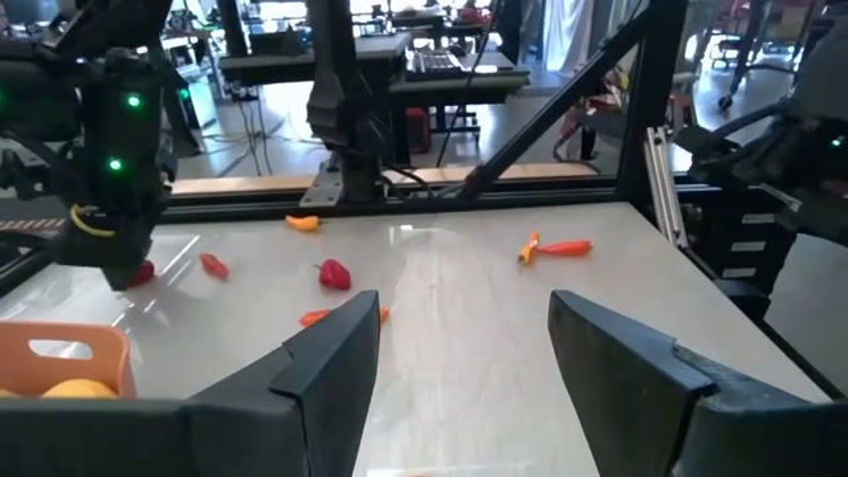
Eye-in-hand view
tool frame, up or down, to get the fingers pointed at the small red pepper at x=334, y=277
The gripper should go down.
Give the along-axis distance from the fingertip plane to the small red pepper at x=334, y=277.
29.0 centimeters or so.
